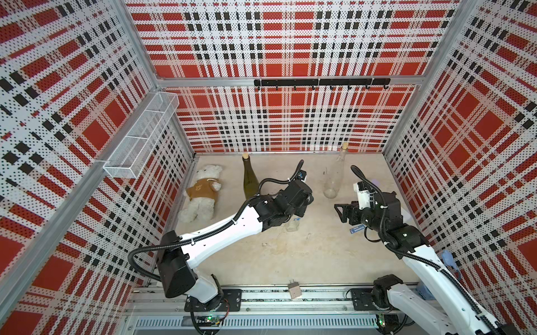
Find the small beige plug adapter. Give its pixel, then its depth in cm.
(295, 291), 75.3 cm
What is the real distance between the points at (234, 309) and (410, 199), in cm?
96.6
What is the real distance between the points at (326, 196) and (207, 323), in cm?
71.6
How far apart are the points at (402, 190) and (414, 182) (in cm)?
10.3
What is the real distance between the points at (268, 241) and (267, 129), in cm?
61.2
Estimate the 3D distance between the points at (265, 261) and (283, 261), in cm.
7.3
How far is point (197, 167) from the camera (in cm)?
117.9
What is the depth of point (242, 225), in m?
0.477
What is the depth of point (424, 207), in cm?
95.6
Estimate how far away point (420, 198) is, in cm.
98.3
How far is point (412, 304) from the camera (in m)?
0.559
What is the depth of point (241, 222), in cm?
48.1
